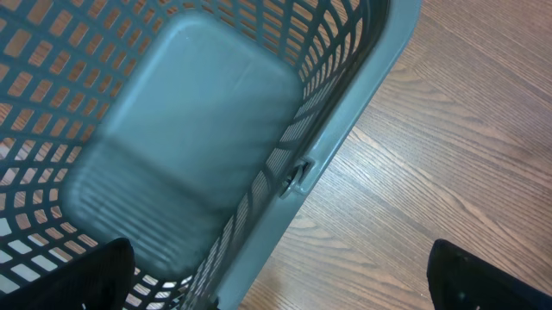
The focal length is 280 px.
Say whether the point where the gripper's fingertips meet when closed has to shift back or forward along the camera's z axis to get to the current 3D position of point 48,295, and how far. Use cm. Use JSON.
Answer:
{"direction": "back", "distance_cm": 3.3}

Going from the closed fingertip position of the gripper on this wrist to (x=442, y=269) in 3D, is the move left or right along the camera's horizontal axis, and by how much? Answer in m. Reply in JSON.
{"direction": "right", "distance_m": 0.048}

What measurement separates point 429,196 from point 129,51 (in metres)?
0.488

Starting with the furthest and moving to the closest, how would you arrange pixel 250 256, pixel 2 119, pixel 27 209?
pixel 27 209
pixel 2 119
pixel 250 256

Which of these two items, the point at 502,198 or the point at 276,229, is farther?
the point at 502,198

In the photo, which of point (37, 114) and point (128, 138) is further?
point (128, 138)

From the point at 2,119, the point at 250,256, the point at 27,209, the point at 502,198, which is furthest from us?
the point at 502,198

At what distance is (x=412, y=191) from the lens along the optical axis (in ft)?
1.433

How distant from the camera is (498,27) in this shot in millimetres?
442

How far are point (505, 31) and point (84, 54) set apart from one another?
23.79 inches

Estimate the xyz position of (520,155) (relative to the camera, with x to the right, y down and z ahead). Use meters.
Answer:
(0.384, -0.001, 0.438)

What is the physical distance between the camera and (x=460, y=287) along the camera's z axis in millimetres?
72

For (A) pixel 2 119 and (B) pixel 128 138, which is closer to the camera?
(A) pixel 2 119

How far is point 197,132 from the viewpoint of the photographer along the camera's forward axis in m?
0.417

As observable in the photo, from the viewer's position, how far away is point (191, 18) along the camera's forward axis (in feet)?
1.344

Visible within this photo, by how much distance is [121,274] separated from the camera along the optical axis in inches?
3.35

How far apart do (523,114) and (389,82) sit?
0.220 meters

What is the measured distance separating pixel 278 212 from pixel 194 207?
0.284m

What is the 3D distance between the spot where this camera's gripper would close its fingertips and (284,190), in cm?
7.0

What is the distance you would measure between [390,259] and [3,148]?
20.98 inches

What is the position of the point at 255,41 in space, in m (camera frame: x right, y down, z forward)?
(-0.032, -0.166, 0.405)

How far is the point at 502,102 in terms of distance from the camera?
1.442ft

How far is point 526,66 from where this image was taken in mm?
441

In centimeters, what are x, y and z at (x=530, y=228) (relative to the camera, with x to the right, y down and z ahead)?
(39.8, 11.4, 43.5)

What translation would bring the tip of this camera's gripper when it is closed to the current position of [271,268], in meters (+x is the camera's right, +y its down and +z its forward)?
(-0.009, 0.141, 0.340)

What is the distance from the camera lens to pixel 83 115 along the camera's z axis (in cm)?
37.0

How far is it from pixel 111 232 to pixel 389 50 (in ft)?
1.433
